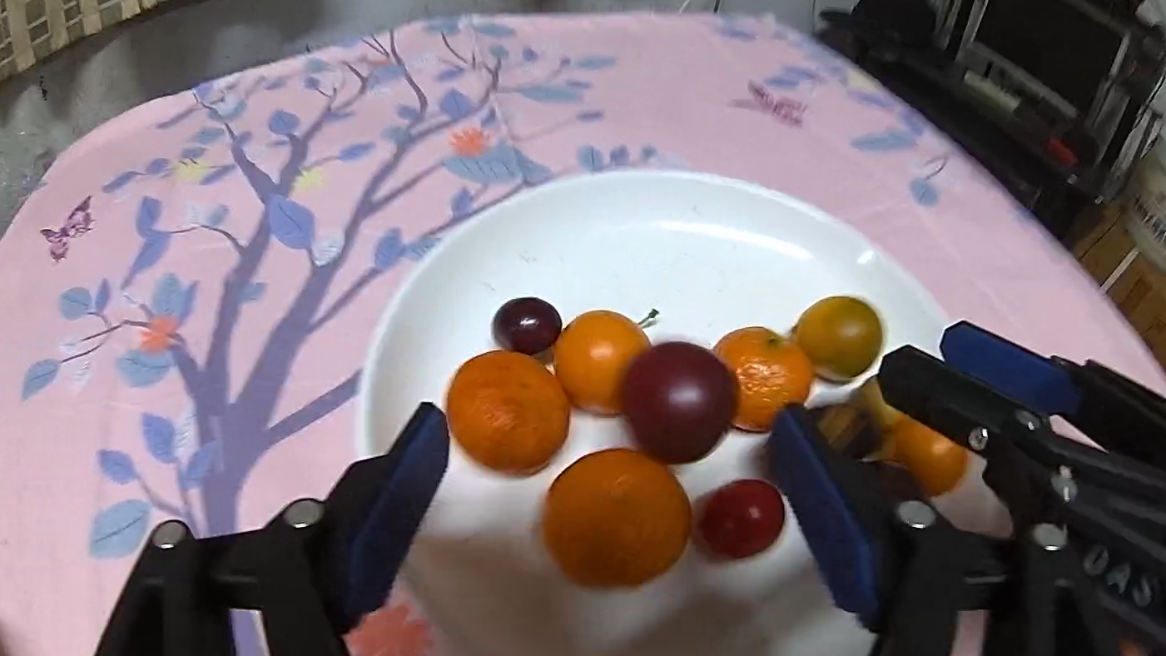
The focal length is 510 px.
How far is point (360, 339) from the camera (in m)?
0.213
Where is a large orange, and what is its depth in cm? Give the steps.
Location: (507, 406)
Endpoints: (456, 373), (558, 449)
Span in pixels = √((558 - 456)² + (449 - 373)²) = 127 px
Physical span ≈ 4.2 cm
Depth = focal length × physical span / span in pixels = 510 × 4.2 / 127 = 16.9 cm
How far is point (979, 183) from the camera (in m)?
0.341
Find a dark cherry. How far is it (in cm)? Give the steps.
Location: (678, 395)
Endpoints: (626, 375), (728, 427)
Span in pixels = √((728 - 626)² + (427 - 375)²) = 114 px
Physical span ≈ 3.8 cm
Depth = focal length × physical span / span in pixels = 510 × 3.8 / 114 = 17.0 cm
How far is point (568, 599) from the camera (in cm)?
14.2
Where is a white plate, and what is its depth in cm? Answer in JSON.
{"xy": [720, 650], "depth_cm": 13.2}
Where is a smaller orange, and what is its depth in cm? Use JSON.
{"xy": [771, 369], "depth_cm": 18.0}
